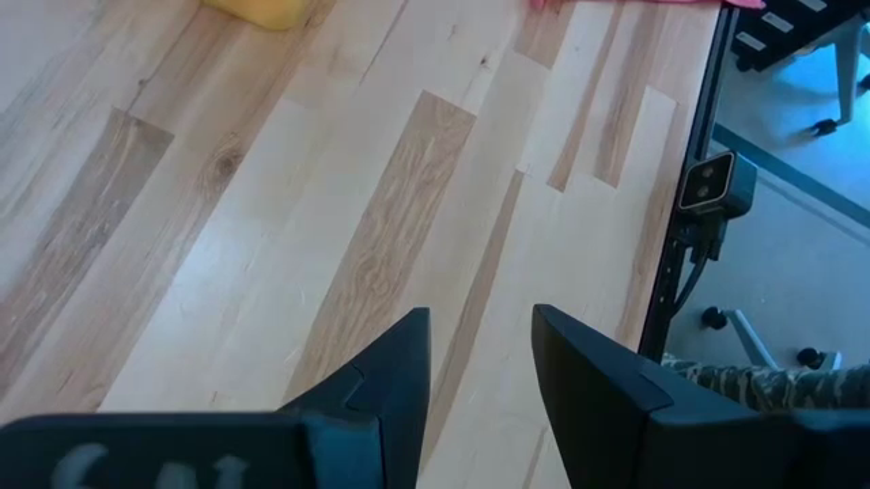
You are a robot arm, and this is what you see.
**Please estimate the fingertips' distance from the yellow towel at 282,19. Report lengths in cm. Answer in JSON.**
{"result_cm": 29.0}

